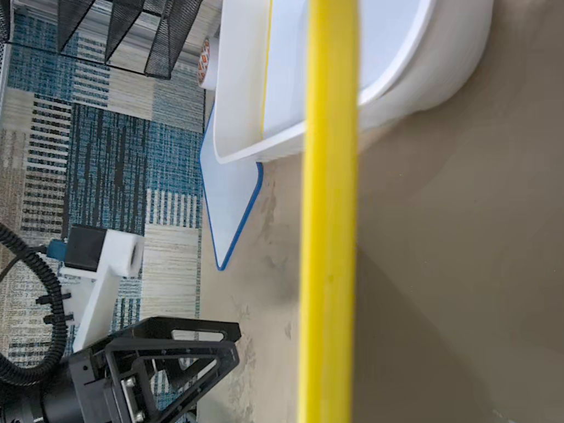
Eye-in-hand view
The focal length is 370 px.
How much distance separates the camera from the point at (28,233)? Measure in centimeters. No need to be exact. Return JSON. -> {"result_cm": 72}
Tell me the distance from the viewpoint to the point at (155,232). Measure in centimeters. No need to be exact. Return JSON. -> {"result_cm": 82}
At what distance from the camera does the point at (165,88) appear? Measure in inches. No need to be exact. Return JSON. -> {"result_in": 35}
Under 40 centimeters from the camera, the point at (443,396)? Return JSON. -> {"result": true}
